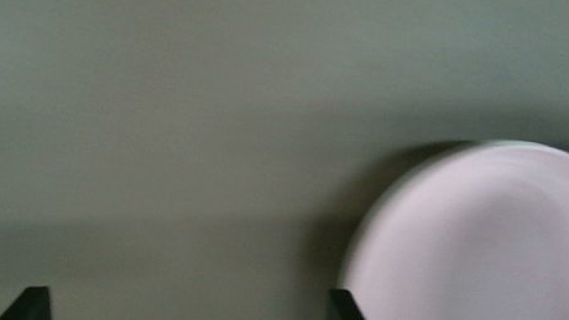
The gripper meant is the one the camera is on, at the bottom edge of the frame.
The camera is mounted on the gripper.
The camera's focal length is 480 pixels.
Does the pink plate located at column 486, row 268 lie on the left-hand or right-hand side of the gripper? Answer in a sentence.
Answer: To line up with the pink plate located at column 486, row 268, the gripper must shift right.
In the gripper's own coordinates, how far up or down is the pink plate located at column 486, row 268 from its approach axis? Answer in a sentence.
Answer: The up/down move of the end effector in its own frame that lines it up with the pink plate located at column 486, row 268 is 1.4 inches down.
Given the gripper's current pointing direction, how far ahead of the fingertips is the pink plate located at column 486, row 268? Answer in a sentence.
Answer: Measured along the approach axis, the fingertips are short of the pink plate located at column 486, row 268 by 5.5 inches.
